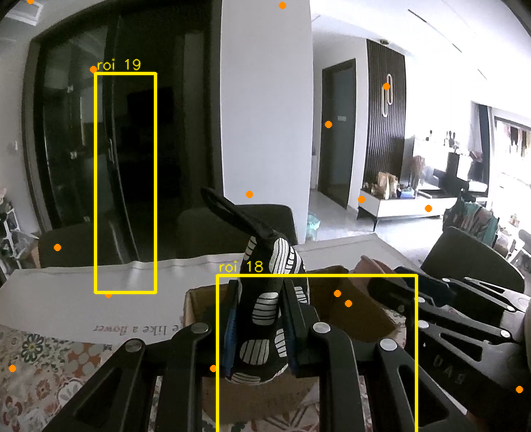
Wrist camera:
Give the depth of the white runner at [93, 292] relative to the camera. about 429 mm
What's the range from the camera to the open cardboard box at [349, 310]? about 300 mm
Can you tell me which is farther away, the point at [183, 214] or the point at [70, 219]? the point at [70, 219]
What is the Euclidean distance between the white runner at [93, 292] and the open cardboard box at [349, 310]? about 599 mm
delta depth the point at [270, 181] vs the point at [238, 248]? about 805 mm
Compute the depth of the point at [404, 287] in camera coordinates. about 118 mm
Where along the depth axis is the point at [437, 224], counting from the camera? about 2524 mm
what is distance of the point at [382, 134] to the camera about 2347 mm
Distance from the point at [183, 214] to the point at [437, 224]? about 3338 mm
